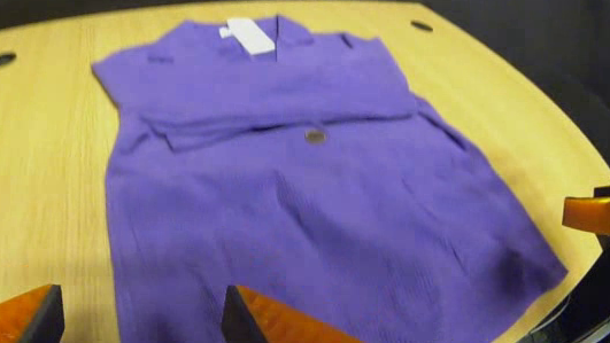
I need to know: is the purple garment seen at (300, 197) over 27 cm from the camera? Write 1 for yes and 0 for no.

1

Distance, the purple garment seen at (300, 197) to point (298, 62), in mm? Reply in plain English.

distance from the purple garment seen at (300, 197) to point (298, 62) is roughly 282 mm

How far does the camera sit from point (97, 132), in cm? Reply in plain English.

The distance between the lens and point (97, 132) is 36.6 cm.

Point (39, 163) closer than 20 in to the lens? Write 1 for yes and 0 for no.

1

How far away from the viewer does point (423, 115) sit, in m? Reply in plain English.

From where the picture was taken, point (423, 115) is about 0.498 m away.

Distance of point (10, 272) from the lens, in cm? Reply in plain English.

In camera coordinates, point (10, 272) has a depth of 21.9 cm.

